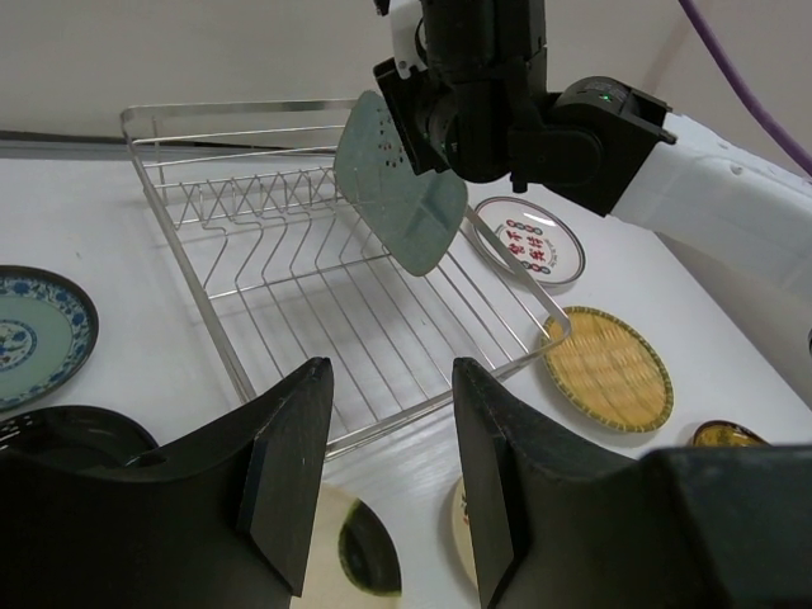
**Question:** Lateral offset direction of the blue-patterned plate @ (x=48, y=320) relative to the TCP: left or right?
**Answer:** left

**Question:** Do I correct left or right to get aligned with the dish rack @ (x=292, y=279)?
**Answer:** left

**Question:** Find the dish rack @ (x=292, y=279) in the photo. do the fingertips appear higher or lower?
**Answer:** lower

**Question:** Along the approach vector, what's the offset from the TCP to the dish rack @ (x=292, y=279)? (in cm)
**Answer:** 29.5 cm

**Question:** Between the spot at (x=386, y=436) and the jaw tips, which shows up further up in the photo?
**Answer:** the jaw tips

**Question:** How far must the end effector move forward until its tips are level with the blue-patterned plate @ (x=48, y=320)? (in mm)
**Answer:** 186 mm

